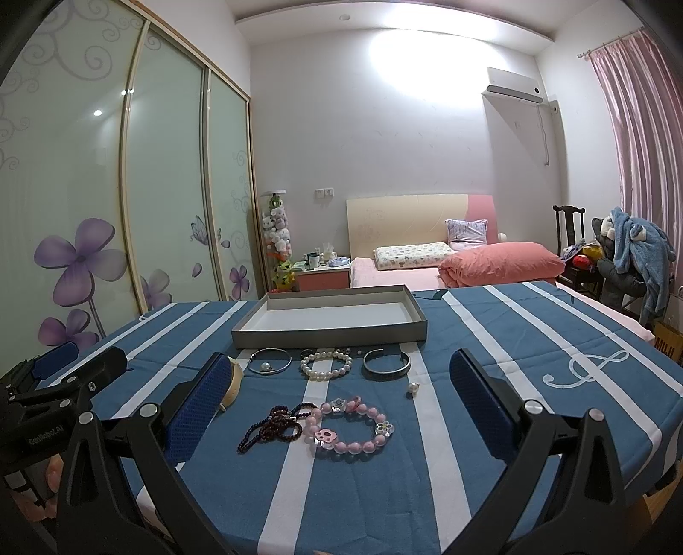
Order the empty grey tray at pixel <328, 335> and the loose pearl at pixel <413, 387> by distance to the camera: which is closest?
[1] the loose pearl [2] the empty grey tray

[1] the loose pearl

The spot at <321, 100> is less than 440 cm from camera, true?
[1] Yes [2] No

[1] Yes

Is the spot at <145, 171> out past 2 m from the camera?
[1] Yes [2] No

[2] No

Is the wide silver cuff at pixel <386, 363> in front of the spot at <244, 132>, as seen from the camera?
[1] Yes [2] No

[1] Yes

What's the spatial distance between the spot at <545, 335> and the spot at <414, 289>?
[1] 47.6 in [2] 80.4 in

[1] 47.6 in

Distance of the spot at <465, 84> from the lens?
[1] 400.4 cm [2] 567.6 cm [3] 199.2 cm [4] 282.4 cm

[3] 199.2 cm

